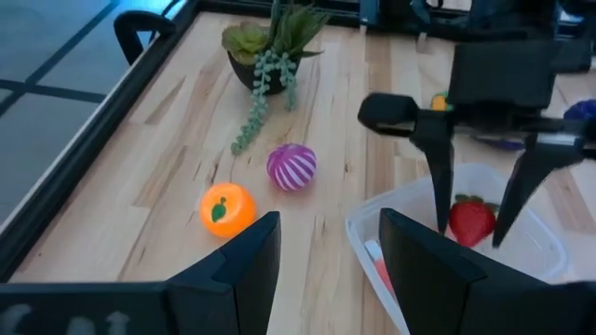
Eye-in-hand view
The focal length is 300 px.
Where along the depth axis is the toy orange near x=226, y=205, counting from the camera? In m, please. Format: JSON
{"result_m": 0.282}
To grasp the striped ball near x=292, y=158, what opening width is needed? In m, please. Format: JSON
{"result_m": 0.052}
I'd like to know the distance between the toy orange near x=226, y=205 and the striped ball near x=292, y=158. In m, please. Format: JSON
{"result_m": 0.083}
Along the viewing direction, how far away is the striped ball near x=292, y=158? In m, please. Format: JSON
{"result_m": 0.316}
